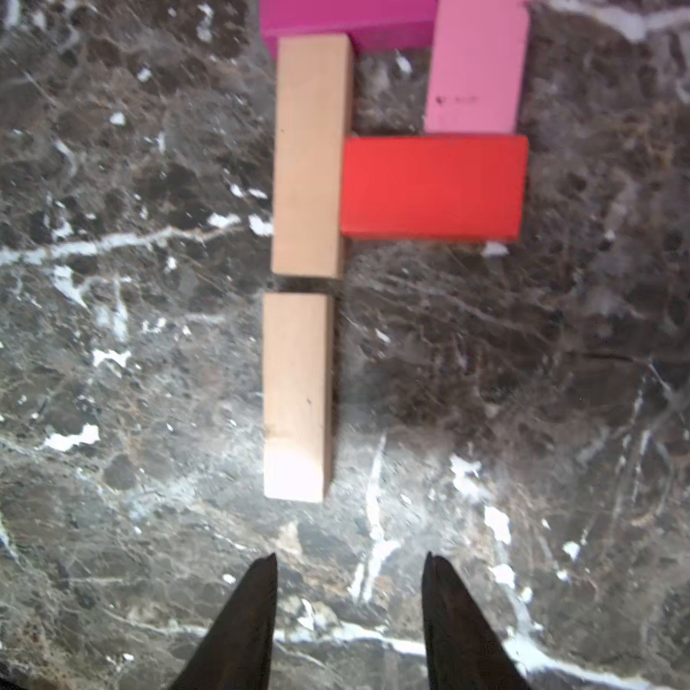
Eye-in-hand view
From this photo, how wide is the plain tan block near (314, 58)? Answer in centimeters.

2.5

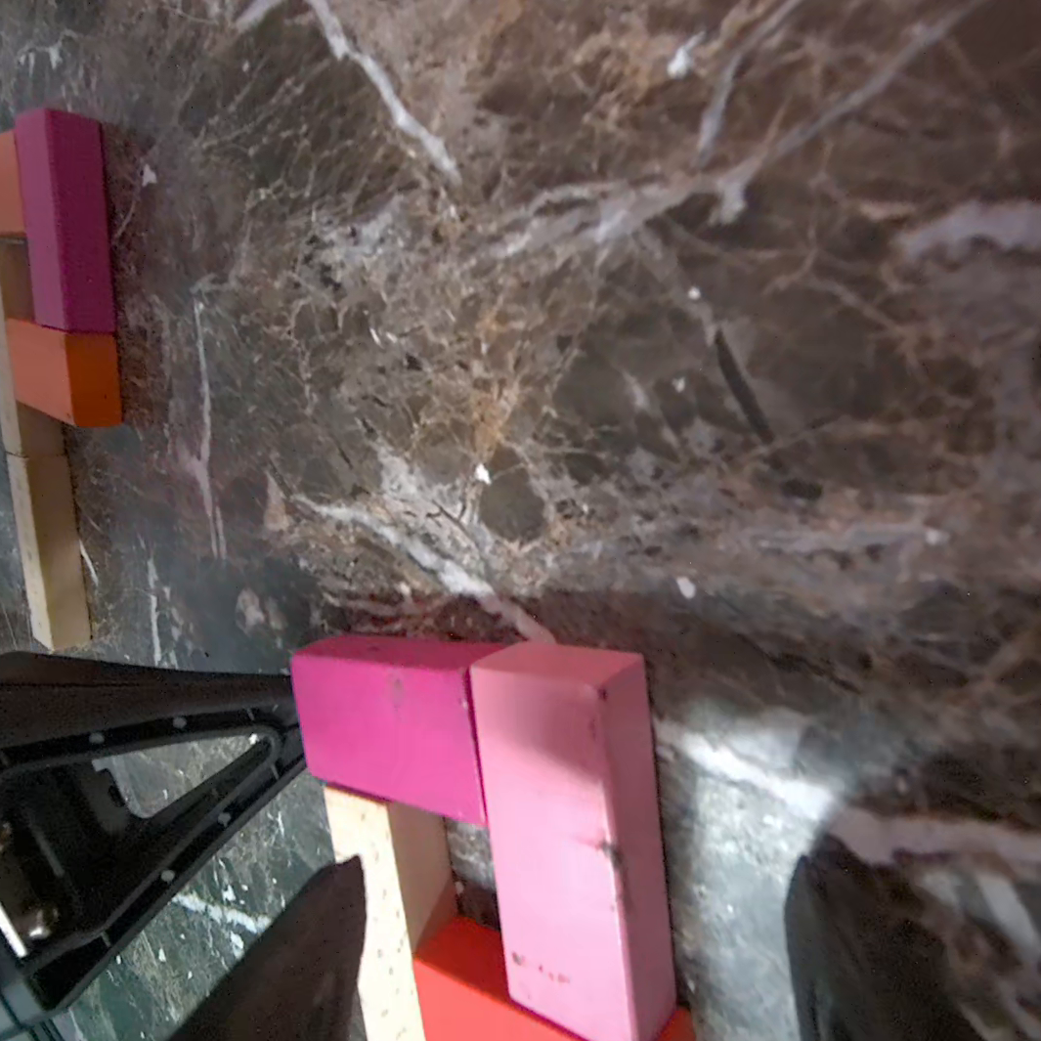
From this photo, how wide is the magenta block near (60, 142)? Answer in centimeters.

2.7

